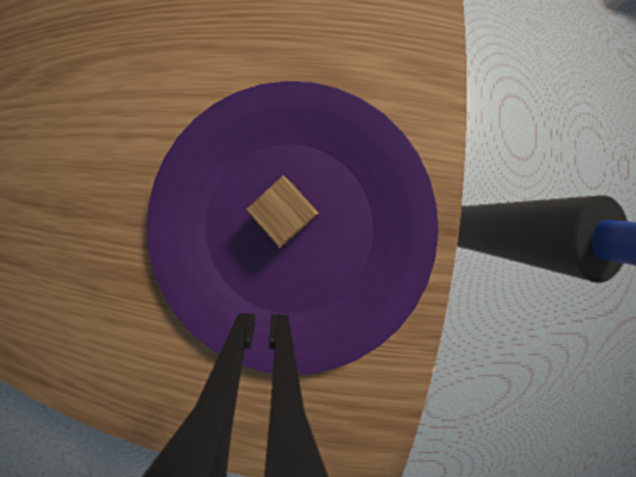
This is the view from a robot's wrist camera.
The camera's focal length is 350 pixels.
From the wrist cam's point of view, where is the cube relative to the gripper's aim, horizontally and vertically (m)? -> 0.004 m to the right; 0.000 m up
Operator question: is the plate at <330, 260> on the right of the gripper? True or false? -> True
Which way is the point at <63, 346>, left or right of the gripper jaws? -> Left
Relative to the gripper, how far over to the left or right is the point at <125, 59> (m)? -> 0.174 m to the left
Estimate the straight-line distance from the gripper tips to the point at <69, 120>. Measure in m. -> ~0.360 m
